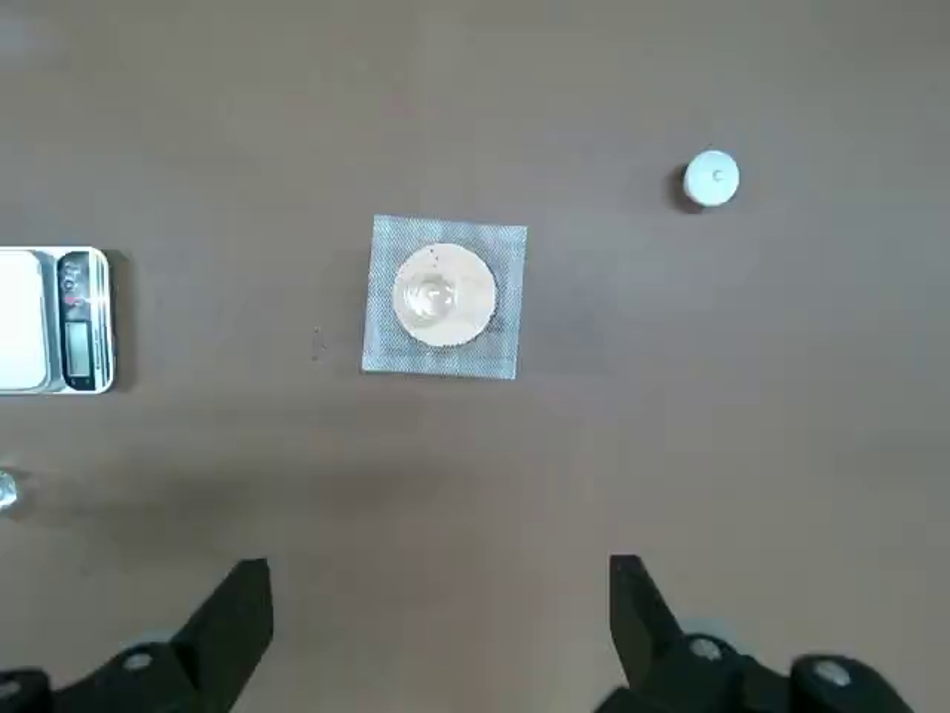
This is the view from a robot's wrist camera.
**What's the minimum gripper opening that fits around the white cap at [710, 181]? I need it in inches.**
2.1in

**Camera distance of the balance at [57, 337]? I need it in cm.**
57.1cm

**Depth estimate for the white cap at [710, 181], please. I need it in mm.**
548mm

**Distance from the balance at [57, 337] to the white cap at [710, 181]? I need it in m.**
0.661m

